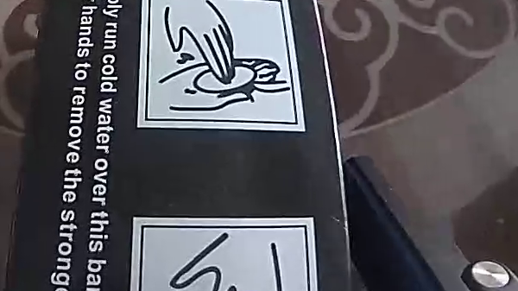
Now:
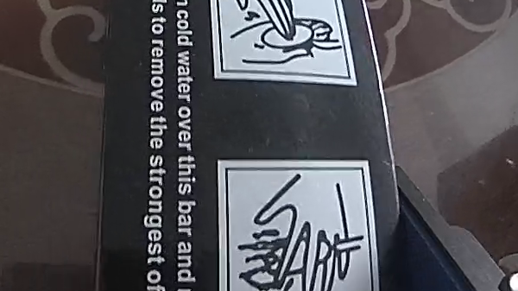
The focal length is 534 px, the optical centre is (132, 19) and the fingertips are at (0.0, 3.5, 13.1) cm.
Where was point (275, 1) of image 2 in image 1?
[214, 40]
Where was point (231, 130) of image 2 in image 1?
[152, 184]
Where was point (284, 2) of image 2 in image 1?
[224, 41]
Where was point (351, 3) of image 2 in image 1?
[305, 39]
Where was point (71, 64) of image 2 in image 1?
[21, 109]
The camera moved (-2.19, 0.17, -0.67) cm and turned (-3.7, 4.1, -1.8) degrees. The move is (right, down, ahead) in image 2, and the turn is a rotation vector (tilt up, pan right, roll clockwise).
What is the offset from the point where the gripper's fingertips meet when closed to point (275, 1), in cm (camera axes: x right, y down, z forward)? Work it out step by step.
Same point in image 1: (214, 40)
Lens distortion: small
With the camera's turn undone = (214, 40) rotated by (3.7, -4.1, 1.8) degrees = (175, 7)
Parallax in x = 175 - 275 = -100 px
Pixels from centre = 175 - 132 = 43 px
Depth = (focal length · move right - pixels from centre · move ahead) / parallax = (534 · (-2.19) - 43 · (-0.67)) / (-100) = (-1169.46 - (-28.81)) / (-100) = -1140.65 / (-100) = 11.4 cm
Right of the camera = (x - centre x) · depth / focal length = (275 - 132) · 11.4 / 534 = 3.1 cm
Down from the camera = (y - centre y) · depth / focal length = (1 - 19) · 11.4 / 534 = -0.4 cm
From the fingertips = (right, down, depth) - fingertips = (3.1, -0.4, 11.4) - (0.0, 3.5, 13.1) = (3.1, -3.9, -1.7) cm
Is that point where the fingertips would close? no
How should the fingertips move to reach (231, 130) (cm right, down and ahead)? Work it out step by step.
Same point in image 1: (152, 184)
Lens distortion: small
With the camera's turn undone = (152, 184) rotated by (3.7, -4.1, 1.8) degrees = (109, 147)
Parallax in x = 109 - 231 = -122 px
Pixels from centre = 109 - 132 = -23 px
Depth = (focal length · move right - pixels from centre · move ahead) / parallax = (534 · (-2.19) - (-23) · (-0.67)) / (-122) = (-1169.46 - 15.41) / (-122) = -1184.87 / (-122) = 9.7 cm
Right of the camera = (x - centre x) · depth / focal length = (231 - 132) · 9.7 / 534 = 1.8 cm
Down from the camera = (y - centre y) · depth / focal length = (130 - 19) · 9.7 / 534 = 2.0 cm
From the fingertips = (right, down, depth) - fingertips = (1.8, 2.0, 9.7) - (0.0, 3.5, 13.1) = (1.8, -1.5, -3.4) cm
Is that point where the fingertips would close? no
